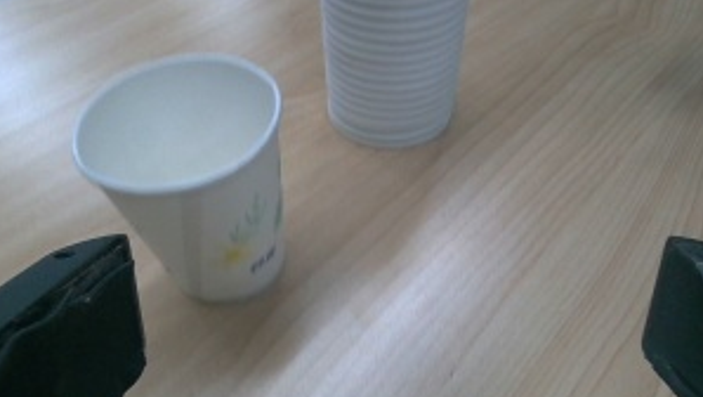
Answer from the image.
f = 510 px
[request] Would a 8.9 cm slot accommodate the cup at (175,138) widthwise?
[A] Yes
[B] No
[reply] A
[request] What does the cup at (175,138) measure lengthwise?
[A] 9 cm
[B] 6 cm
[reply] A
